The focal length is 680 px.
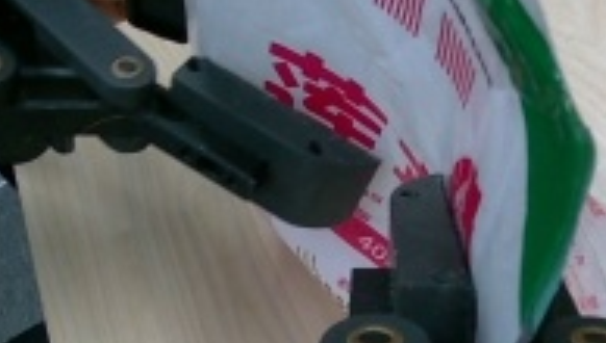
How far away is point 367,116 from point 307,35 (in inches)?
0.79

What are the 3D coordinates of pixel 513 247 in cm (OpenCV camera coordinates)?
(2.3, 0.8, 7.2)

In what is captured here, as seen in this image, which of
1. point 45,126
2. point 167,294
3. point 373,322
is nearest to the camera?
point 373,322

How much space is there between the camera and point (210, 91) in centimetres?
14.4

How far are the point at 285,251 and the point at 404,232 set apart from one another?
15.7 cm

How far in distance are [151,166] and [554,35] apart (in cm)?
17.3

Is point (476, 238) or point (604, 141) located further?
point (604, 141)

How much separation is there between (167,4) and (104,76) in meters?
0.066

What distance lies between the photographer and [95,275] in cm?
26.7

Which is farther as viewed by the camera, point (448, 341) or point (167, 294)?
point (167, 294)

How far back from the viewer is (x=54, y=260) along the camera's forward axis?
0.916 feet

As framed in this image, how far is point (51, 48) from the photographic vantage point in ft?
0.438

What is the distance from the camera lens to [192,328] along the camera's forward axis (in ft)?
0.783

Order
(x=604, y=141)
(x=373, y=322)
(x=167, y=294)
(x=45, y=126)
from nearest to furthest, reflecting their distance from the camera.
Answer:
(x=373, y=322) < (x=45, y=126) < (x=604, y=141) < (x=167, y=294)

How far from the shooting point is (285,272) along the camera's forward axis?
0.784 feet

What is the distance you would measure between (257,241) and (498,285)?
181 millimetres

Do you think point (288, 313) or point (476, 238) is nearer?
point (476, 238)

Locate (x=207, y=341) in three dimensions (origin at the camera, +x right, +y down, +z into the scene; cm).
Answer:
(-3.1, 5.8, 23.4)

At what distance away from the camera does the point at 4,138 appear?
0.136 meters

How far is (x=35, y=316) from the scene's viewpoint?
1.109 meters

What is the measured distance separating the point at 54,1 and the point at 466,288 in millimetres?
97

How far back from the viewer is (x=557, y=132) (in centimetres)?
6.7

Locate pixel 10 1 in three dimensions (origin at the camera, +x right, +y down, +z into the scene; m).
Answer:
(-0.053, -0.031, 0.134)
